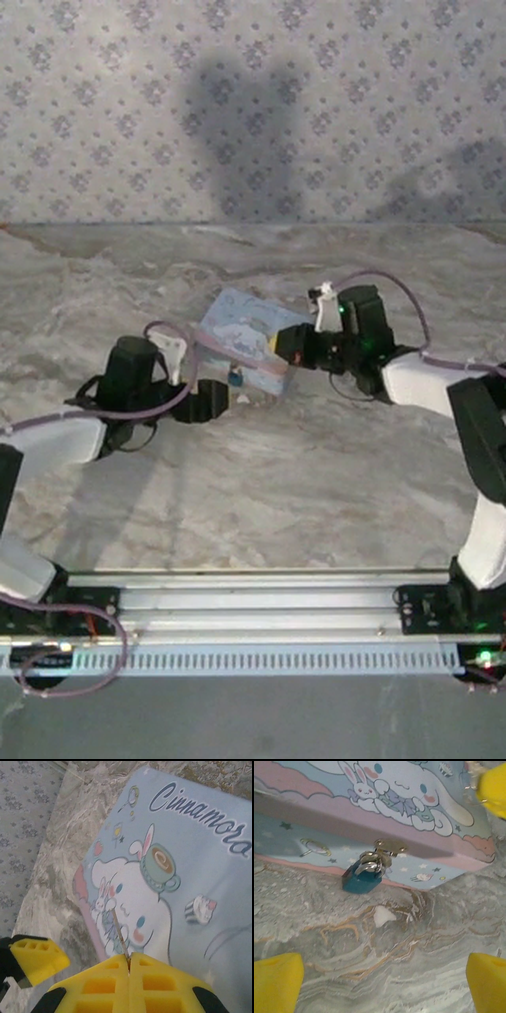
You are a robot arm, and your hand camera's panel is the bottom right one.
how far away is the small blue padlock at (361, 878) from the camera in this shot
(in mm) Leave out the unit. 152
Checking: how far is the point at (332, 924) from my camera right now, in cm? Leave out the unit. 15.7
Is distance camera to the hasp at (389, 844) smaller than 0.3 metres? Yes
